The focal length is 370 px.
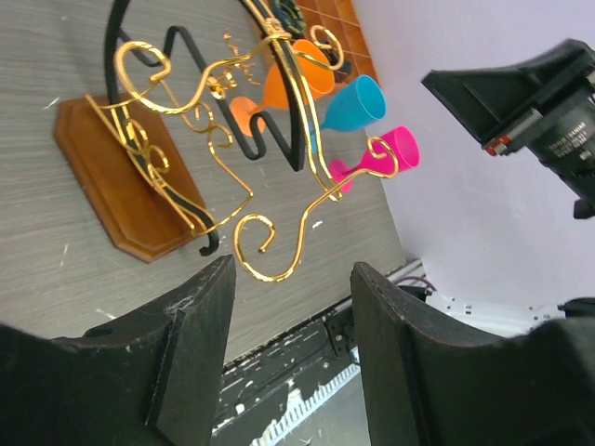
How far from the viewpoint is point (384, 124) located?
93.5cm

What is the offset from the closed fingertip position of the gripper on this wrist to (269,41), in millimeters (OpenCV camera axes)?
(-19, -152, 118)

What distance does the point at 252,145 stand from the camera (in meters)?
0.63

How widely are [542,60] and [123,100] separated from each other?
46.5cm

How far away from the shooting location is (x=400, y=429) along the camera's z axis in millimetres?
81

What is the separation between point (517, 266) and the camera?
784 mm

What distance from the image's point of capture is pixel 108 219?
1.389 ft

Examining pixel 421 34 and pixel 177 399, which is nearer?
pixel 177 399

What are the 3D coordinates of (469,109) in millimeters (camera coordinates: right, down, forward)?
(156, -104, 327)

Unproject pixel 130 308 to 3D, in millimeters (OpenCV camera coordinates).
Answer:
(-198, 101, 429)

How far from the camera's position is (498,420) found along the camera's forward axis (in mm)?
48

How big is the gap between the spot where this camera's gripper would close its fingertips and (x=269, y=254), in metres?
0.45

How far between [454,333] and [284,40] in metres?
0.26

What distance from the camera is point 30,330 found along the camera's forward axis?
35.8cm

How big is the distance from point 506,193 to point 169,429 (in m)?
0.85

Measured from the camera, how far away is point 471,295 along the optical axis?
2.833 ft

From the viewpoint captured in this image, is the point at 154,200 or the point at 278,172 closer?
the point at 154,200

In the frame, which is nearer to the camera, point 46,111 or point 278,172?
point 46,111

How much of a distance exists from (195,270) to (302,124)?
295 mm

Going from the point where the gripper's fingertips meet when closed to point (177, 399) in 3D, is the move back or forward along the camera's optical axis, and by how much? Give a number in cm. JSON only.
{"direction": "back", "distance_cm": 7.2}

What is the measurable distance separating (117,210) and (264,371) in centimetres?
30.5

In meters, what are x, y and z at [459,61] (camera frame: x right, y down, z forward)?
(0.357, -0.356, 0.789)

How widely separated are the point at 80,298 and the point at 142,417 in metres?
0.39

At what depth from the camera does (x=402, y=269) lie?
0.86 m

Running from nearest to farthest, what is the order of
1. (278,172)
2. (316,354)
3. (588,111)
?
1. (588,111)
2. (316,354)
3. (278,172)

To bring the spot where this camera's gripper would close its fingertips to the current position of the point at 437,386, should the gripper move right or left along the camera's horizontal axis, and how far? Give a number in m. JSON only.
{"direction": "right", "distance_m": 0.025}

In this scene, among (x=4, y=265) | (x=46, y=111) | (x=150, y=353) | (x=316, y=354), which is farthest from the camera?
(x=316, y=354)
